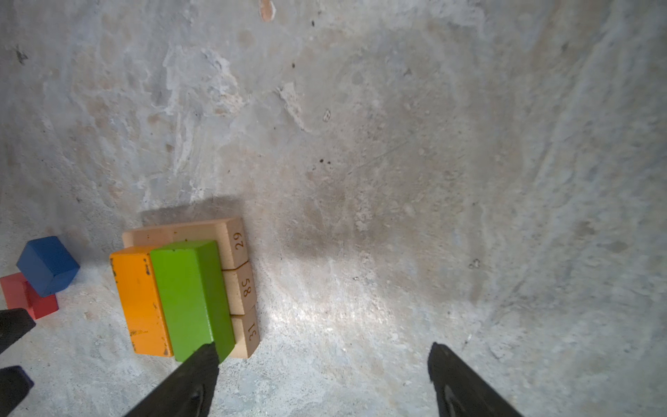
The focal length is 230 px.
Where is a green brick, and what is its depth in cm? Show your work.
Position in the image: (186, 262)
Opposite edges: (163, 308), (226, 297)
Size in the image = sqrt((226 - 163)**2 + (308 - 297)**2) = 64 px
Real size ~ 3.3 cm
Depth = focal length * real size / size in the image = 230 * 3.3 / 64 = 11.9 cm
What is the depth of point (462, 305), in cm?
11.4
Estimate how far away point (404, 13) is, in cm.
9.7
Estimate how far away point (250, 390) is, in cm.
16.0
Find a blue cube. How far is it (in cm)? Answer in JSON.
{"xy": [47, 265], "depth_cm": 16.4}
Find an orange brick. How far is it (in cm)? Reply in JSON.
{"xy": [130, 261], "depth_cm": 12.5}
